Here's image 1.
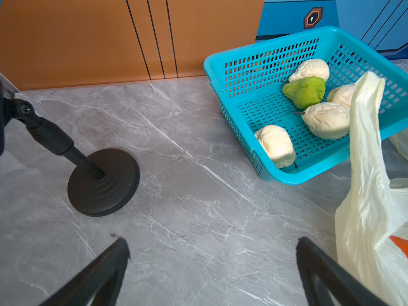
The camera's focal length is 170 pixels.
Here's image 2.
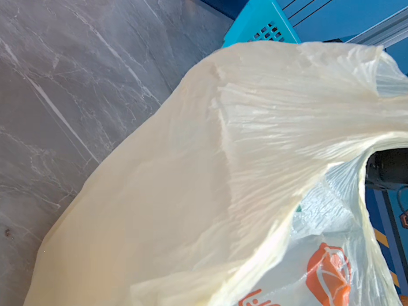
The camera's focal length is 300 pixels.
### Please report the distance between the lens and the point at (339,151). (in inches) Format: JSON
{"value_in": 5.3}

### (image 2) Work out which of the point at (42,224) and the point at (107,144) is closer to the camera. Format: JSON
{"value": "point at (42,224)"}

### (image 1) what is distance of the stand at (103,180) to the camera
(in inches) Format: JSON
{"value_in": 12.0}

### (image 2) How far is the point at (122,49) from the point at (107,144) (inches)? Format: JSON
{"value_in": 5.4}

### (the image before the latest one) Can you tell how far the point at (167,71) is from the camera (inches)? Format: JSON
{"value_in": 18.2}

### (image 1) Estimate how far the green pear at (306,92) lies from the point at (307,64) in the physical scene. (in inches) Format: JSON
{"value_in": 3.1}

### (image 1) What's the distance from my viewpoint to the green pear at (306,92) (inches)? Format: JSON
{"value_in": 14.1}

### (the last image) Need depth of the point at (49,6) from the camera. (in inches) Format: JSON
{"value_in": 13.4}

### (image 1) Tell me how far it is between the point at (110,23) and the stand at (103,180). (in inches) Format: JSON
{"value_in": 11.8}

